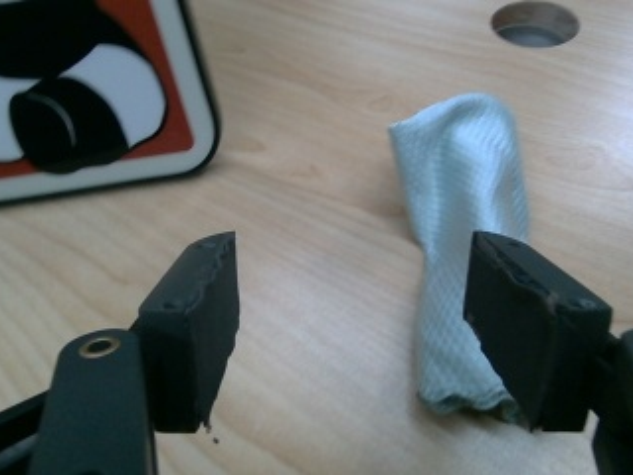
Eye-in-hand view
Judging by depth only, is the spot at pixel (x=72, y=34) nearer to the viewer than the spot at pixel (x=422, y=76)? Write 1 for yes and 0 for no.
Answer:
1
Judging by depth only, is the spot at pixel (x=432, y=331) nearer to the viewer than the spot at pixel (x=550, y=250)? Write 1 for yes and 0 for no.
Answer:
1
Judging by depth only, is the spot at pixel (x=576, y=240) nearer to the viewer than the spot at pixel (x=560, y=68)? Write 1 for yes and 0 for no.
Answer:
1
